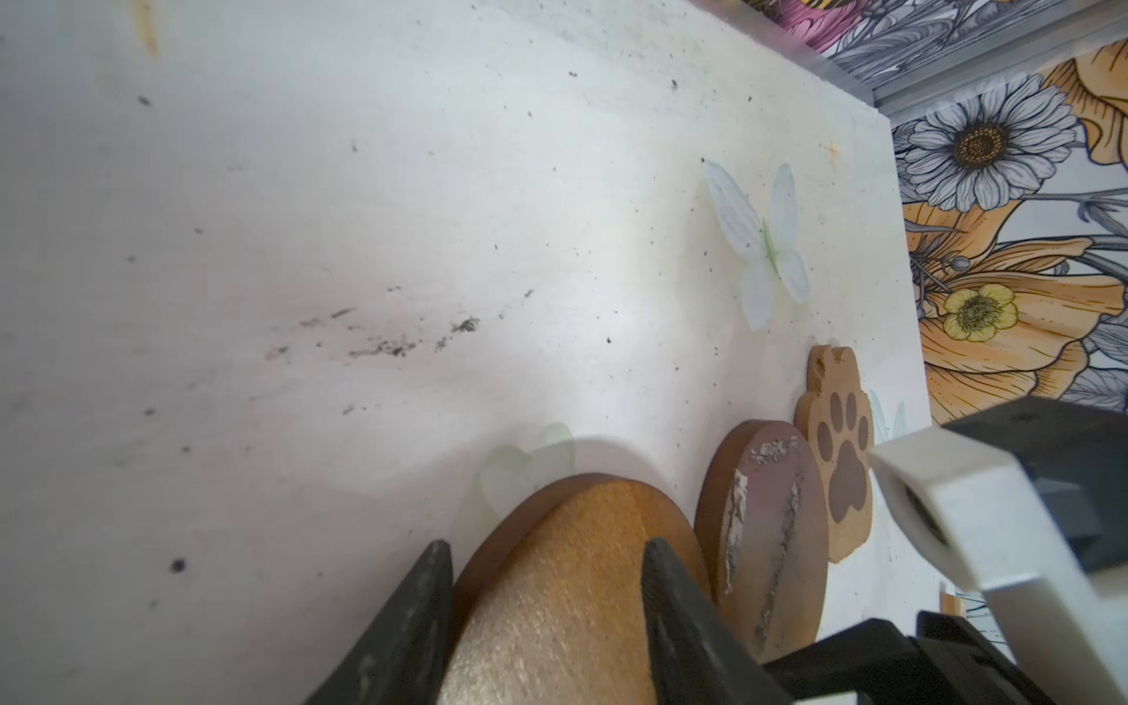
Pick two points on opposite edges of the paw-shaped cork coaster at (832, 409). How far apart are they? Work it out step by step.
Physical size ≈ 12.9 cm
Opposite edges: (815, 347), (864, 541)
Apparent size = √((864 − 815)² + (541 − 347)²) = 200 px
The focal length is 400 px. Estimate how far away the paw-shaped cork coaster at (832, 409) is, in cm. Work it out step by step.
Distance = focal length × physical size ÷ apparent size = 400 × 12.9 ÷ 200 = 25.8 cm
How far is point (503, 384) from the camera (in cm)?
11.2
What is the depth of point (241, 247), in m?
0.08
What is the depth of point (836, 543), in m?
0.23
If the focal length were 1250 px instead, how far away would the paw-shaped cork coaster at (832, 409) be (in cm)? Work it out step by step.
Distance = focal length × physical size ÷ apparent size = 1250 × 12.9 ÷ 200 = 80.6 cm
